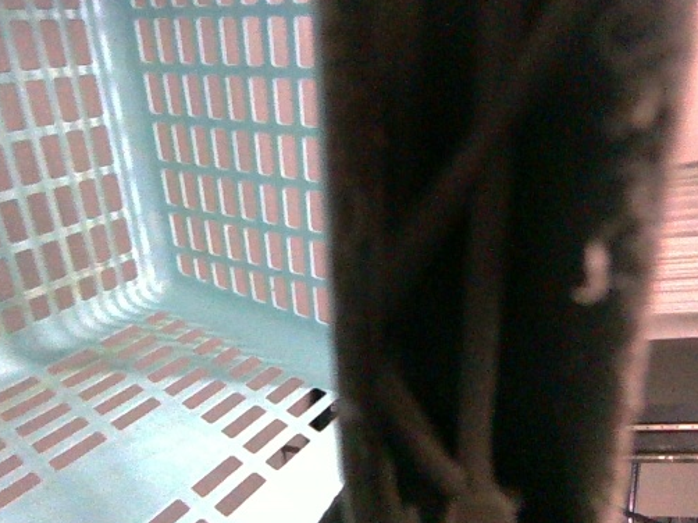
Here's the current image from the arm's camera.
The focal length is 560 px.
depth reading for the spot at pixel x=110, y=436 (centimetres): 25.8
lens-to-spot at pixel x=11, y=264 distance (centimetres): 28.9
farthest of the spot at pixel x=9, y=451 and the spot at pixel x=120, y=77: spot at pixel x=120, y=77
